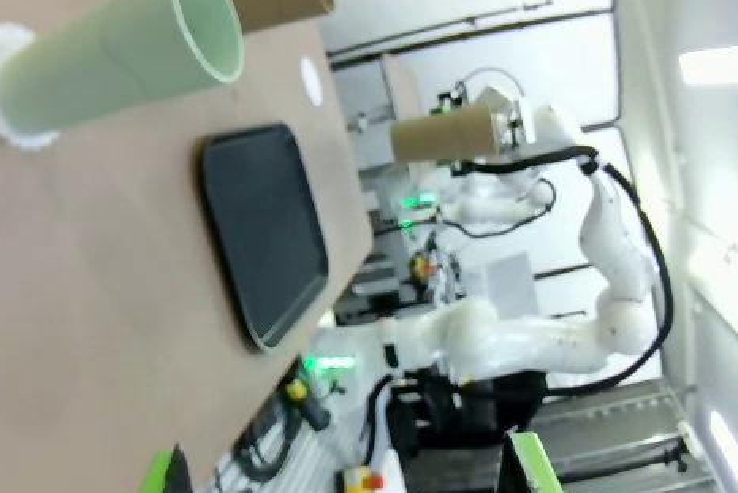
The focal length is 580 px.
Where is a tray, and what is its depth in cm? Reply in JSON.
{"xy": [268, 232], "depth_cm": 76.0}
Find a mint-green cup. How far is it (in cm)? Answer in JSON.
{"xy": [117, 59], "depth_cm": 31.9}
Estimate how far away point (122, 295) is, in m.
0.46
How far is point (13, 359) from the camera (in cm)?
34.0
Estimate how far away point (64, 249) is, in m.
0.41
